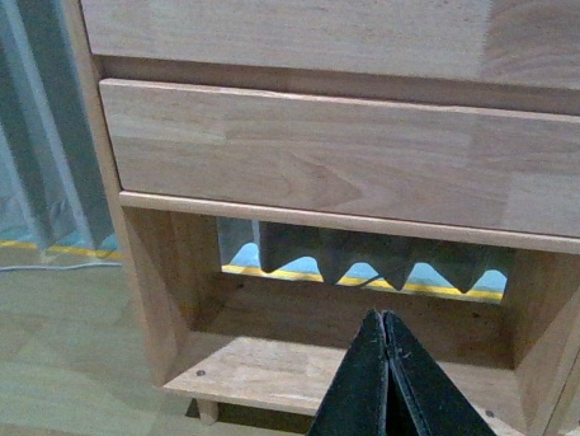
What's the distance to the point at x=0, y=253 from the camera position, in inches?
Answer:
54.3in
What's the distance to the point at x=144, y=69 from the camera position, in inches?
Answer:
20.8in
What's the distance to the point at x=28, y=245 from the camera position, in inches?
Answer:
55.4in
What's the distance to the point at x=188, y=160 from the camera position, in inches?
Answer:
22.2in
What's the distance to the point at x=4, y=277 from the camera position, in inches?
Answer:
50.8in
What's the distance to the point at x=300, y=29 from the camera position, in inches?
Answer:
18.1in
